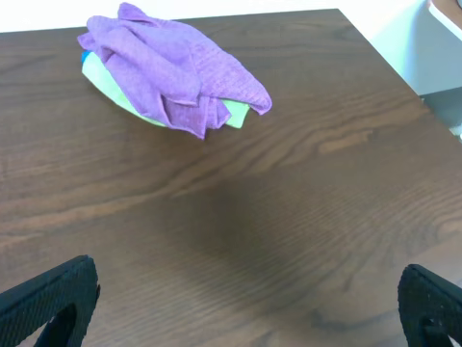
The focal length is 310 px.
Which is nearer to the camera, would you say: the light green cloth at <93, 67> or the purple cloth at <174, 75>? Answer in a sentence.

Measured from the camera, the closer of the light green cloth at <93, 67> and the purple cloth at <174, 75> is the purple cloth.

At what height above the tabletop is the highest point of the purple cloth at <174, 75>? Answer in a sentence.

Measured up from the tabletop, the highest point of the purple cloth at <174, 75> is at 4.4 inches.

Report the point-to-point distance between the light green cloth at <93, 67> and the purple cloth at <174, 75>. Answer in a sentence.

The direct distance between the light green cloth at <93, 67> and the purple cloth at <174, 75> works out to 5.7 inches.

